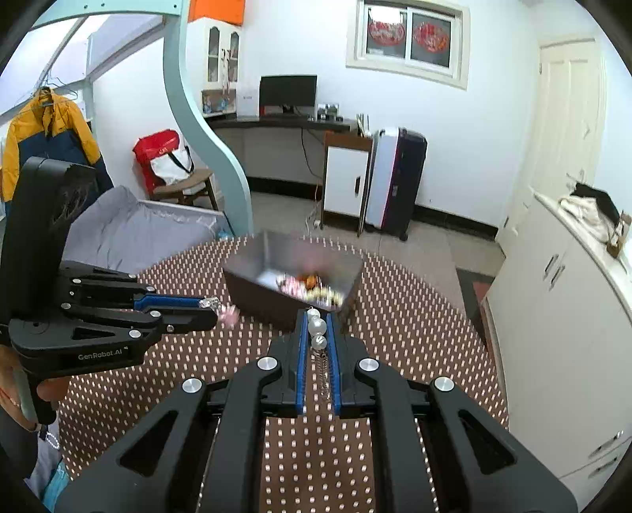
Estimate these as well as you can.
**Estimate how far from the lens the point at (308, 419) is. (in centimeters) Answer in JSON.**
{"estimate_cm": 19.1}

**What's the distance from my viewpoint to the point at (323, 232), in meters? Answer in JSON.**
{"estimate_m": 1.773}

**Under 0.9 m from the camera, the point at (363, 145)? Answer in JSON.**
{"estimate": false}

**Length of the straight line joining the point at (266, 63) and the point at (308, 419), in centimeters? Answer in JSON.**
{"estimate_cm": 243.1}

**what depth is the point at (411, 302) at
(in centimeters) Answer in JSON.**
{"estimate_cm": 31.6}

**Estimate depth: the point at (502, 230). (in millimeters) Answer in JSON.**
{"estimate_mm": 1799}

